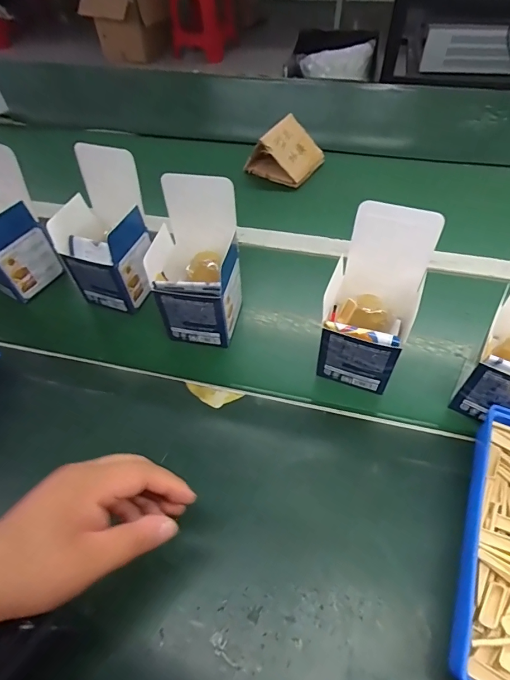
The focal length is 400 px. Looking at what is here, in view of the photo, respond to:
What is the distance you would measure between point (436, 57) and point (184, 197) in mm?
2040

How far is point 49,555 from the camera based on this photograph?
0.238 m

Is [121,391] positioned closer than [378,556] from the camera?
No

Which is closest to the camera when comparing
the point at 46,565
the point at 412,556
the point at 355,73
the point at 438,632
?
the point at 46,565

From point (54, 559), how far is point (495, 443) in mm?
387

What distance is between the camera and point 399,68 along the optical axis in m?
2.042

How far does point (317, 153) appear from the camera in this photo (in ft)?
2.404

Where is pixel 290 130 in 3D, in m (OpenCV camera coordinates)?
(0.064, -0.374, 0.708)

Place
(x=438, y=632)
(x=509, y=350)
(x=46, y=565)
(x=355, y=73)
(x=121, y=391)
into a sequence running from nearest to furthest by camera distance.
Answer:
(x=46, y=565), (x=438, y=632), (x=509, y=350), (x=121, y=391), (x=355, y=73)

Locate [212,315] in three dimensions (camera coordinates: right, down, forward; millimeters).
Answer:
(-50, -28, 464)

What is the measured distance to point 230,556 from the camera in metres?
0.372

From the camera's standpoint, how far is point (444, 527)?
0.373 metres

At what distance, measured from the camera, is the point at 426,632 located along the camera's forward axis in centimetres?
32.3

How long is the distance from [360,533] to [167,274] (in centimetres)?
35.1

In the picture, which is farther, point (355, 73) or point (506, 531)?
point (355, 73)

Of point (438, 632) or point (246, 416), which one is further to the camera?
point (246, 416)

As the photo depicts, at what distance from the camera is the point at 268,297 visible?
657 millimetres

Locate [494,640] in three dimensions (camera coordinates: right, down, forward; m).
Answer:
(0.177, 0.222, 0.292)

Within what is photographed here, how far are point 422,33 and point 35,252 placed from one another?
229.4 centimetres

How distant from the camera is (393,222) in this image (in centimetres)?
38.4

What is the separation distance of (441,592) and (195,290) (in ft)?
1.220

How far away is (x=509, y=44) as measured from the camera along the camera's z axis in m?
1.649

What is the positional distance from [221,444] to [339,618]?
0.191m
